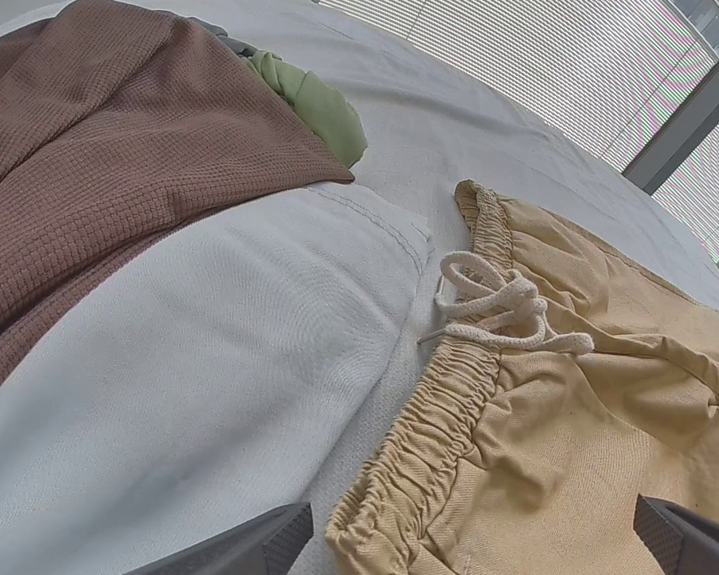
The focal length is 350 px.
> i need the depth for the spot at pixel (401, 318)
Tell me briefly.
About 18cm.
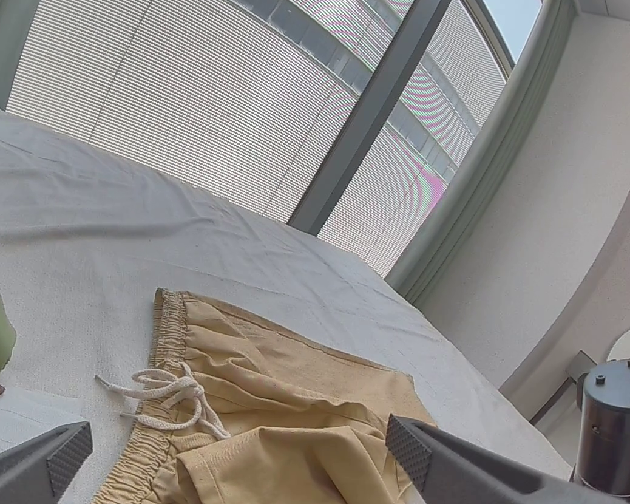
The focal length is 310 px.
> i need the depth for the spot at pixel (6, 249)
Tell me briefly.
About 24cm.
